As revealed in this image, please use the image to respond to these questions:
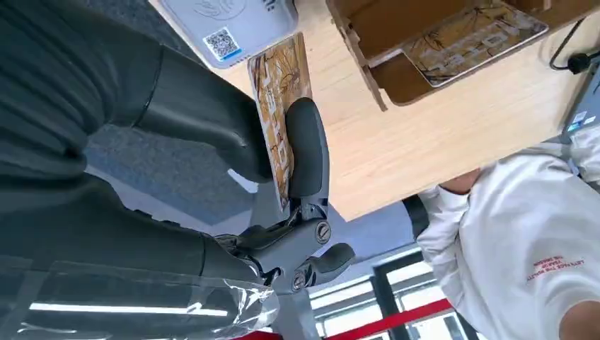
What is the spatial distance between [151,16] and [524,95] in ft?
3.295

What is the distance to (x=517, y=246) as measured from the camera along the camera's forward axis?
0.731 meters

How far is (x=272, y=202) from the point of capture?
142.2cm

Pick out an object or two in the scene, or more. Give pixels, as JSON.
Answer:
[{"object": "patterned card", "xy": [281, 106]}]

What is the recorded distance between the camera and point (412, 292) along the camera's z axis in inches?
125.47

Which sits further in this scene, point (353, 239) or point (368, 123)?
point (353, 239)

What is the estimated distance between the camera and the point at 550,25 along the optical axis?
0.553 feet

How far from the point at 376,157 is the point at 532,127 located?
0.921 feet

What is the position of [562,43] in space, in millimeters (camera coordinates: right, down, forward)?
(301, -148, 349)

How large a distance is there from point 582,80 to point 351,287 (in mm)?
3366

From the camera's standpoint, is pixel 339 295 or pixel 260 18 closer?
pixel 260 18

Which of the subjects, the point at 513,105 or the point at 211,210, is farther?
the point at 211,210

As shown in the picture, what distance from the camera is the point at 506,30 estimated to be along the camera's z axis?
146 millimetres

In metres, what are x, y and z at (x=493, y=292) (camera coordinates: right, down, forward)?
(0.476, 0.297, 0.747)

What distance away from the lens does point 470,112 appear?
1.451 feet

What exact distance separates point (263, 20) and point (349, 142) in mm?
233

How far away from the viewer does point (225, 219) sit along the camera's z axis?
2.036m

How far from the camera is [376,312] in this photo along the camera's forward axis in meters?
3.256
